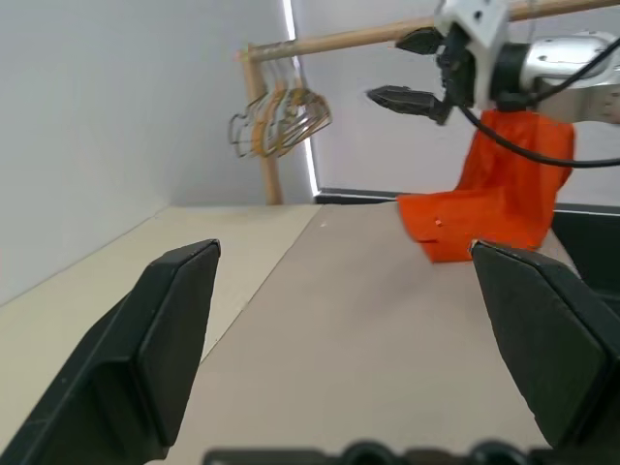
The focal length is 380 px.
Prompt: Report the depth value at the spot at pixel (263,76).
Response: 74.6 cm

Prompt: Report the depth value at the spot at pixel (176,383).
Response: 7.2 cm

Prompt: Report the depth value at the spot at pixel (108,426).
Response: 6.1 cm

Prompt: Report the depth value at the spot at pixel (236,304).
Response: 48.7 cm

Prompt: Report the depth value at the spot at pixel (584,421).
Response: 6.3 cm

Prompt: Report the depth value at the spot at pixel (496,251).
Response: 9.3 cm

